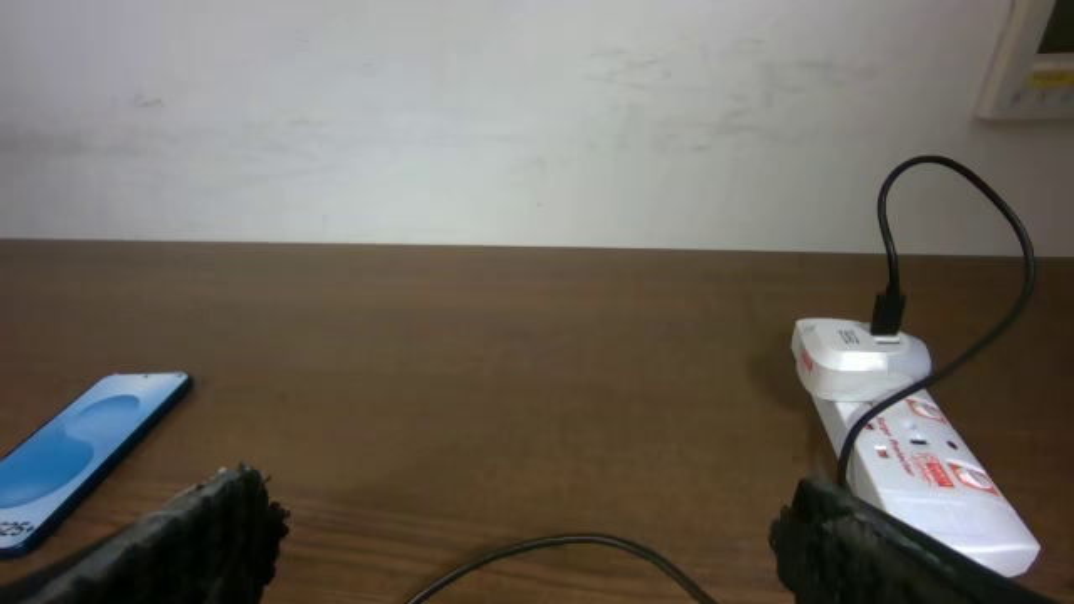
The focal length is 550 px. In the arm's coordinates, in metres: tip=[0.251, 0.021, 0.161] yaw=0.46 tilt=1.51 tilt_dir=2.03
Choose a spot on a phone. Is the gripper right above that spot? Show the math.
Phone: at (61, 462)
Spot straight below the gripper: below the picture
Gap right in the picture ≈ -0.313 m
Gap up in the picture ≈ 0.188 m
Picture right, in the arm's axes = (cos(yaw), sin(yaw)) = (cos(0.46), sin(0.46)) = (0.896, 0.444)
Picture up, in the arm's axes = (-sin(yaw), cos(yaw)) = (-0.444, 0.896)
Move = gap right × picture right + gap up × picture up = -0.313 × (0.896, 0.444) + 0.188 × (-0.444, 0.896) = (-0.364, 0.029) m
Goal = tip + move = (0.251, 0.021) + (-0.364, 0.029) = (-0.113, 0.050) m
Length of the move = √((-0.364)² + 0.029²) = 0.365 m
Lined up (within 0.02 m)? 0.365 ≥ 0.02, so no
